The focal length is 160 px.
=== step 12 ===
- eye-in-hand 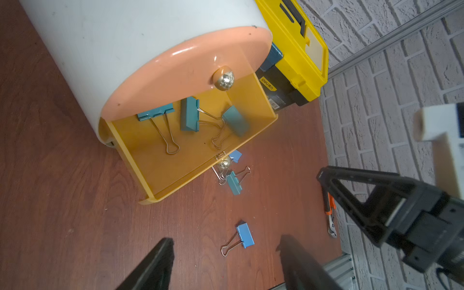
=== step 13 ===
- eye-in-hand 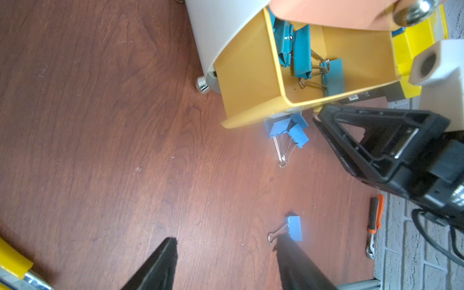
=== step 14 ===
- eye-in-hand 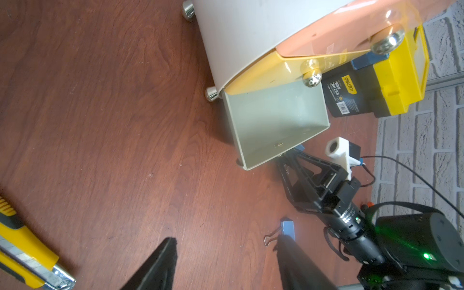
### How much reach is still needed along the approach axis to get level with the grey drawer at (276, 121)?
24.4 cm.

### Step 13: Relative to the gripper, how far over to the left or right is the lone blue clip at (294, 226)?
Right 13.7 cm.

